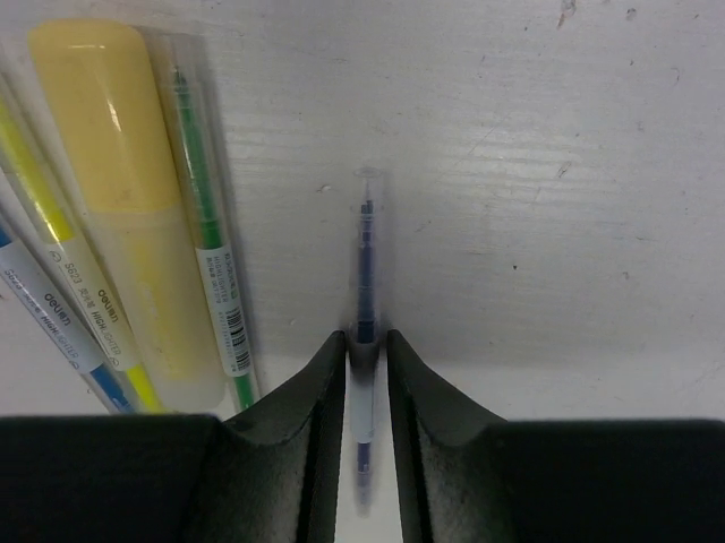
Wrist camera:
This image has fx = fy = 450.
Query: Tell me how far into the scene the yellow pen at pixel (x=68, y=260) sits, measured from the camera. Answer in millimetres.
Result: 130 millimetres
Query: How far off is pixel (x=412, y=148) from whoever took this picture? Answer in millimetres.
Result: 116 millimetres
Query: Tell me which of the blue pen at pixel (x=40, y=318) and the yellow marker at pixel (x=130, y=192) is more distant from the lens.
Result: the blue pen
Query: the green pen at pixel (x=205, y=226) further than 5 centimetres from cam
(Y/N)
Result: Y
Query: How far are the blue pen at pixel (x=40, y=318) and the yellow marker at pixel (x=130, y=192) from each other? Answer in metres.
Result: 0.066 metres
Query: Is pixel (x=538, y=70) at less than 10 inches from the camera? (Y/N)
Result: Y
